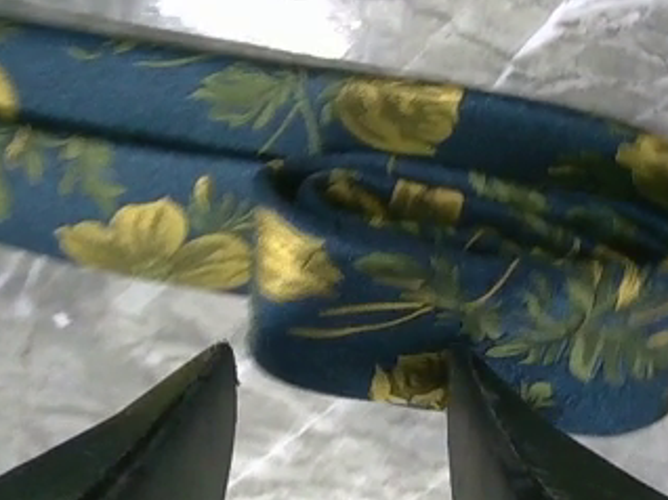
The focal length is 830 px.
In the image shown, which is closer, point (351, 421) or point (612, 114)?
point (612, 114)

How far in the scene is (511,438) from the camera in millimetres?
98

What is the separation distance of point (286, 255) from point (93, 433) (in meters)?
0.049

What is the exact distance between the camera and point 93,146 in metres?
0.169

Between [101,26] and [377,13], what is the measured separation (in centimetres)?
5.8

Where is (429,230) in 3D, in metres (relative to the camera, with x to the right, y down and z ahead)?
(0.017, -0.004, 0.149)

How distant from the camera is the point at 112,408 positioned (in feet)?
0.744

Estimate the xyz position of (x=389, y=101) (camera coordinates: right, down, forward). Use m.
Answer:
(0.011, -0.028, 0.159)

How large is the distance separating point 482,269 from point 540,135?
0.034 m

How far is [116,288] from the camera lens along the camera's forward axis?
206 millimetres

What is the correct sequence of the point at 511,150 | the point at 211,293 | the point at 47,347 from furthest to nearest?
the point at 47,347, the point at 211,293, the point at 511,150

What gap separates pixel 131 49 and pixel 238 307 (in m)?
0.065

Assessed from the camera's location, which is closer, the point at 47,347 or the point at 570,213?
the point at 570,213

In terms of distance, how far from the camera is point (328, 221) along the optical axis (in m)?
0.142

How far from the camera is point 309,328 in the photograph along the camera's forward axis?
14.5 centimetres

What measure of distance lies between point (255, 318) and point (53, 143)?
5.9 centimetres

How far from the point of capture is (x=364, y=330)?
0.144 meters

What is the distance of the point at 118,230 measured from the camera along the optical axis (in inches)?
6.91

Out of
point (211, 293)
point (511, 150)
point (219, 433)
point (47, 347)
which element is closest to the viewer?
point (219, 433)

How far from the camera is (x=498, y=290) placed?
0.138 m

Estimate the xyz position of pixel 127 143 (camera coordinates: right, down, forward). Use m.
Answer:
(-0.042, -0.022, 0.172)

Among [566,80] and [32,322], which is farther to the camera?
[32,322]

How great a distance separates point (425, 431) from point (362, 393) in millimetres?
60
